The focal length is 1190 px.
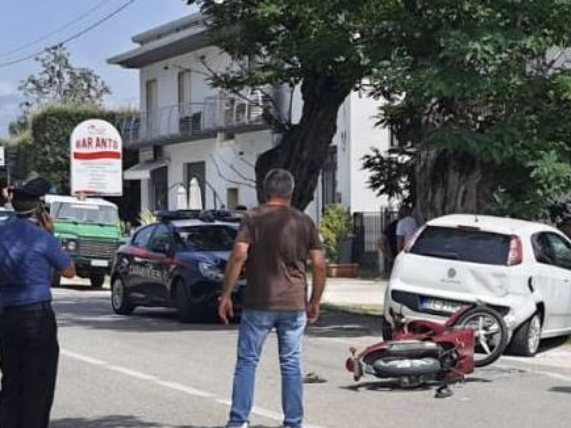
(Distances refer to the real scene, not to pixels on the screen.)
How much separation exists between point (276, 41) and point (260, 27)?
57 cm

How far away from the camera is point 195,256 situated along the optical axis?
18.0m

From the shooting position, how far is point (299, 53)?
17640 millimetres

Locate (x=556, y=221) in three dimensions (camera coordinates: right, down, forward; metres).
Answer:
(4.42, 0.12, 19.27)

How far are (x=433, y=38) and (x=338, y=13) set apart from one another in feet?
5.33

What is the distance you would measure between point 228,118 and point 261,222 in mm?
31574

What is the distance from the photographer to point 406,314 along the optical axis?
13.7 metres

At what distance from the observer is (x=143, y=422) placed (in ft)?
29.9

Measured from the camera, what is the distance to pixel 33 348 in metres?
7.09

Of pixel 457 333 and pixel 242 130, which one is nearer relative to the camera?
pixel 457 333

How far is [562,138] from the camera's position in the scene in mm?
16223

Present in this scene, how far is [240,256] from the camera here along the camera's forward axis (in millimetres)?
7992

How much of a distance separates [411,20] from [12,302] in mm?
9874

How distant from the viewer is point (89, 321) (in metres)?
18.2

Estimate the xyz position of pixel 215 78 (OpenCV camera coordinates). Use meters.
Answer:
(-1.22, -2.38, 20.89)

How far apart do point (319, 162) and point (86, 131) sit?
1586cm

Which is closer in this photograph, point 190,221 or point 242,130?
point 190,221

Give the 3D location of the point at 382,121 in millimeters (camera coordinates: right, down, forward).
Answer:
(1887, -1788, 23013)

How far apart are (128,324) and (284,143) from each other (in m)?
5.93

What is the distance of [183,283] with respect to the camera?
1786 cm

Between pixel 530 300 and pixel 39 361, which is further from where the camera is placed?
pixel 530 300

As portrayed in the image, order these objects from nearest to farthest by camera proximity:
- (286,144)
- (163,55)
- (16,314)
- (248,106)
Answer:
(16,314)
(286,144)
(248,106)
(163,55)

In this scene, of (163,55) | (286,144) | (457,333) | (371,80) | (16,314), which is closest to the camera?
(16,314)
